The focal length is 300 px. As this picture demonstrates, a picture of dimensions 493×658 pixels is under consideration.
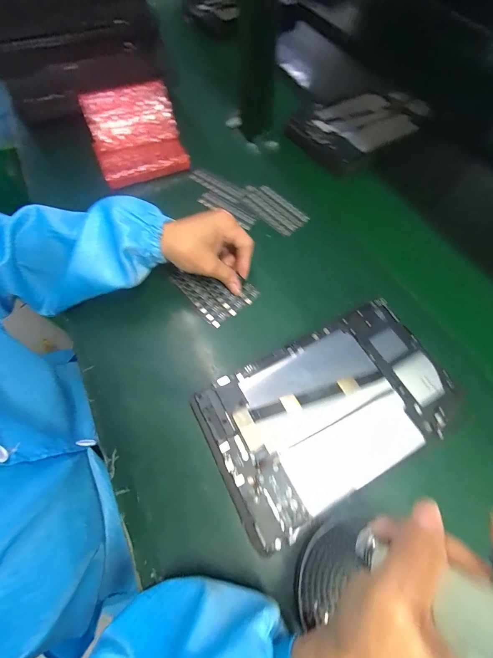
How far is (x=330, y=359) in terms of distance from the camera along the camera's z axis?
323 millimetres

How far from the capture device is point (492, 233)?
1.674 feet

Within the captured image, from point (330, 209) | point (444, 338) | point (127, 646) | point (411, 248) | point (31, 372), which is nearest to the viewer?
point (127, 646)

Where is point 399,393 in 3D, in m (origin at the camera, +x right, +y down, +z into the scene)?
(0.154, 0.065, 0.307)

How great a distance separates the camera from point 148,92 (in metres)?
0.464

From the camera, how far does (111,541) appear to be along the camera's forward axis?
34.7 cm

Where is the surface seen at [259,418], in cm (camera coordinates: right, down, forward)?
(1.3, 8.7, 29.6)

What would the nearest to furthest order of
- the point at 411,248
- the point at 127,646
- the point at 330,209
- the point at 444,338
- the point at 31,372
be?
the point at 127,646 < the point at 31,372 < the point at 444,338 < the point at 411,248 < the point at 330,209

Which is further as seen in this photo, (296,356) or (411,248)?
(411,248)

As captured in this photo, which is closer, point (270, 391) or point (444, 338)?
point (270, 391)

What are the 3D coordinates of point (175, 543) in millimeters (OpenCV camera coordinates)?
(-62, 185, 263)

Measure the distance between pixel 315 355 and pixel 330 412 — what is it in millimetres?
60

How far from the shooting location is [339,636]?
0.161 m

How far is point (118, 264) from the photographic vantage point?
12.46 inches

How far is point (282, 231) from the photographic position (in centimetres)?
42.8

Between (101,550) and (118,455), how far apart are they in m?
0.128

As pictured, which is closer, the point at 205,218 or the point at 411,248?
the point at 205,218

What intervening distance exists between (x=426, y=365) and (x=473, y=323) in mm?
106

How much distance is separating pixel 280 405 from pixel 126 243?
0.728 ft

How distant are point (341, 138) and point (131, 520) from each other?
0.591 metres

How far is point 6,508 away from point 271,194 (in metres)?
0.459

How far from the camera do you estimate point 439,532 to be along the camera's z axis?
6.37 inches

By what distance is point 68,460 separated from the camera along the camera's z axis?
0.958 feet
